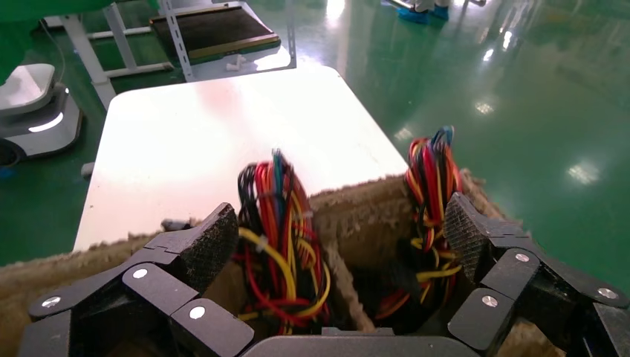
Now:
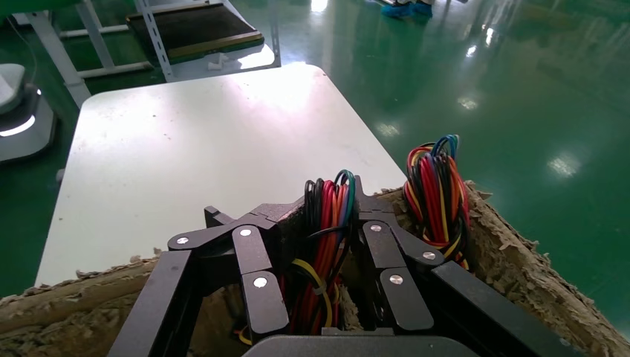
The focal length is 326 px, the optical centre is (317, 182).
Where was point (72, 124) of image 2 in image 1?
[98, 121]
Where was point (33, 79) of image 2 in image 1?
[61, 79]
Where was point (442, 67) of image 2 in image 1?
[457, 70]
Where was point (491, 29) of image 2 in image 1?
[509, 32]
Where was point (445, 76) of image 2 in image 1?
[460, 79]
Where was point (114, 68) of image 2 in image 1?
[137, 68]
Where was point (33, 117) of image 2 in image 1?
[61, 114]
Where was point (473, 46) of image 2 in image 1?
[490, 50]
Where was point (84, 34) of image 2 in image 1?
[109, 36]
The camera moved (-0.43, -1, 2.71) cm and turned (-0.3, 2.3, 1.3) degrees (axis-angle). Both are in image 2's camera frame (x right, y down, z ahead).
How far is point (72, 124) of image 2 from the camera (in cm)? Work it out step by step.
Same point in image 1: (98, 121)
Lens distortion: small
With the camera's turn undone = (98, 121) rotated by (0.3, -2.3, -1.3) degrees = (77, 123)
Disparity in x = 77 - 72 = 5 px, too small to triangulate
Depth by eye ≈ 171.9 cm
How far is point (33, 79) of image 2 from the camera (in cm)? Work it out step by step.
Same point in image 1: (61, 79)
Lens distortion: small
With the camera's turn undone = (61, 79) rotated by (0.3, -2.3, -1.3) degrees = (36, 80)
Disparity in x = 36 - 33 = 3 px, too small to triangulate
Depth by eye ≈ 205.4 cm
